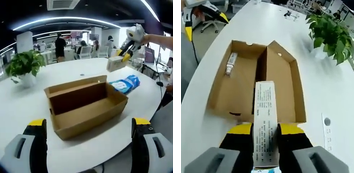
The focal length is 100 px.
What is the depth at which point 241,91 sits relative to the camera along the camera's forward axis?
368 millimetres

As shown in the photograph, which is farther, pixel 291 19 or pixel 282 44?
pixel 291 19

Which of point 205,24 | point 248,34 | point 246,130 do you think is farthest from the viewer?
point 205,24

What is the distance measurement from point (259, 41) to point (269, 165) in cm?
59.1

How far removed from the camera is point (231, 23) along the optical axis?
0.612 metres

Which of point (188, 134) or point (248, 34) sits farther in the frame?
point (248, 34)

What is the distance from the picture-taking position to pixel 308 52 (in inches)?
24.99

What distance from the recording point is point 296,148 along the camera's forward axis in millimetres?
66

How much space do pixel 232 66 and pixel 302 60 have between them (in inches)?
15.64

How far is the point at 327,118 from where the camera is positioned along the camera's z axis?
0.402 meters

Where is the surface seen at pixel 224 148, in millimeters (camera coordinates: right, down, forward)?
(-32, 48, 64)

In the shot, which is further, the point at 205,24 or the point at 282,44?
the point at 205,24

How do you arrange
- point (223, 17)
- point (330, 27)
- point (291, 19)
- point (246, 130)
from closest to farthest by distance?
1. point (246, 130)
2. point (223, 17)
3. point (330, 27)
4. point (291, 19)

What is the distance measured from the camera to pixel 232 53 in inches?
16.33

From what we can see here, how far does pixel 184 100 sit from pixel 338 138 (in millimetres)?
670

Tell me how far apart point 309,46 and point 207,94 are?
2.310 ft

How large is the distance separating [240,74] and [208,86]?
0.134 meters

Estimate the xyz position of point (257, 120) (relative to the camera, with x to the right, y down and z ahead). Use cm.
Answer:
(-1.2, 4.0, 11.6)

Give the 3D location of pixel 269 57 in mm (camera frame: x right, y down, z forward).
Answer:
(9, -111, 383)

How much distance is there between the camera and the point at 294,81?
42.9 cm

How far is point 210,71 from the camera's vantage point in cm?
37.9

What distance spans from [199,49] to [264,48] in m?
1.522

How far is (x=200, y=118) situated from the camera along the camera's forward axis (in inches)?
10.94
